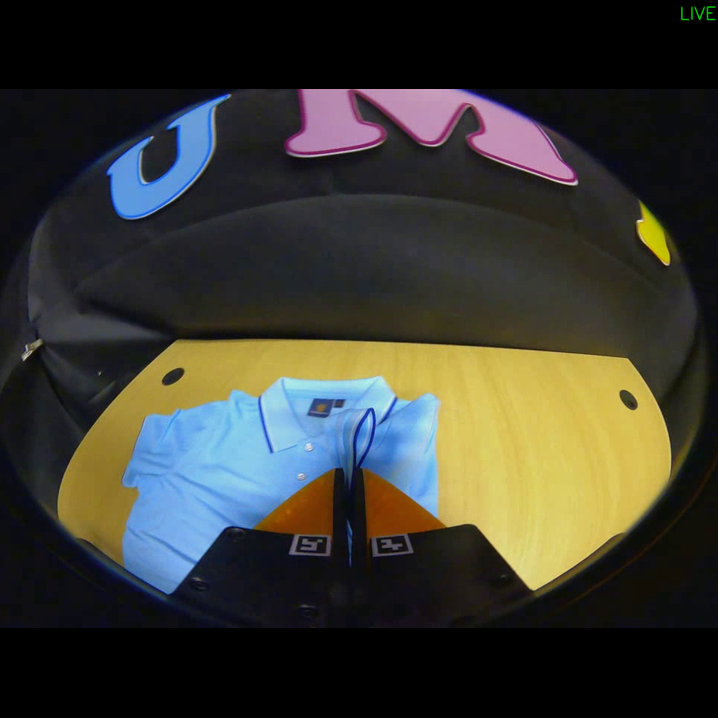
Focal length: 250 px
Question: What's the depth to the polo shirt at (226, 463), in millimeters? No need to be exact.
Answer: That's 213mm.

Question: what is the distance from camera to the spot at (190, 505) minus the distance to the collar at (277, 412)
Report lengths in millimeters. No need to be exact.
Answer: Roughly -117mm.

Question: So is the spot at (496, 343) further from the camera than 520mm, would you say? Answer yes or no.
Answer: No.

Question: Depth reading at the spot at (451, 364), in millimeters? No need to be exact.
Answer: That's 347mm.

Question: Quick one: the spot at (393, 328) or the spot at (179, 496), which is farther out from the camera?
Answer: Probably the spot at (393, 328).

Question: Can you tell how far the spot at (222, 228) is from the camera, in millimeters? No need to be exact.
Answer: Somewhere near 230mm.

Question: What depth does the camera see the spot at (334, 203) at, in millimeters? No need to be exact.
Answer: It's 214mm away.

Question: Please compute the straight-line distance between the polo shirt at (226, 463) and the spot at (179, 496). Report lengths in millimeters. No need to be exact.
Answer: Roughly 81mm in a straight line.

